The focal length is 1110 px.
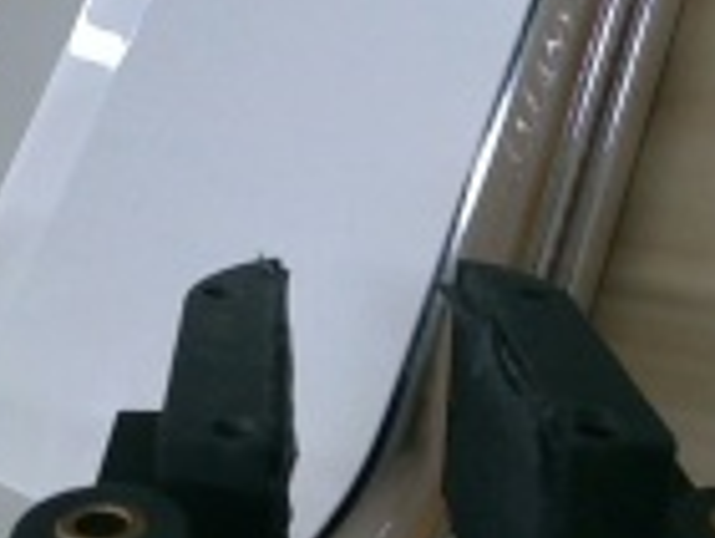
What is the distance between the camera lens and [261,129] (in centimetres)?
19.1

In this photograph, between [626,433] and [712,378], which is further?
[712,378]

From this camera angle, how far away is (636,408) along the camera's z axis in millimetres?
75

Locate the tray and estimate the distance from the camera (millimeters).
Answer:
(291, 27), 196 millimeters

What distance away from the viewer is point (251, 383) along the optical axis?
7.9 centimetres

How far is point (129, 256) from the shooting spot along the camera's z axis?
0.203 metres

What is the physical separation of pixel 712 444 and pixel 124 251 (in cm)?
11.5

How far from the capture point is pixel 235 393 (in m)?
0.079

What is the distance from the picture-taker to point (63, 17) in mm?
234

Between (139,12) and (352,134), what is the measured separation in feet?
0.258

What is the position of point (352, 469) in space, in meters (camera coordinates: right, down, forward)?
(-0.001, 0.026, 0.141)

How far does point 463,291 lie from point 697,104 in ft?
0.219

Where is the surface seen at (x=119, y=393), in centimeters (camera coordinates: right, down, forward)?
(-4.2, 2.2, 19.3)

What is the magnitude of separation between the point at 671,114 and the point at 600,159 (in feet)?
0.067

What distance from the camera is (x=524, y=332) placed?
86 mm

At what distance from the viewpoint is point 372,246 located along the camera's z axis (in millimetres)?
162

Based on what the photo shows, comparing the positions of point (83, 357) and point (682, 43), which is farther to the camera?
point (83, 357)
